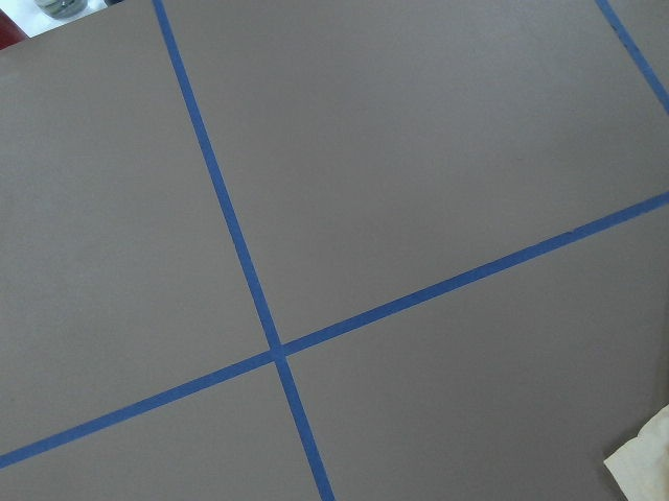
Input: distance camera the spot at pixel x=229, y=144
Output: It's about 46 centimetres away.
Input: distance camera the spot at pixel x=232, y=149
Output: It's about 45 centimetres away.
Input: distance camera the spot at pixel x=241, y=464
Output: It's about 39 centimetres away.
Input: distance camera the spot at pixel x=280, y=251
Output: It's about 43 centimetres away.
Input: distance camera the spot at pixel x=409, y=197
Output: It's about 43 centimetres away.
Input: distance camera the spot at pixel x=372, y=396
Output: It's about 39 centimetres away.
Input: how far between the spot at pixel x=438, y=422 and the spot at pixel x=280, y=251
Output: Approximately 19 centimetres.
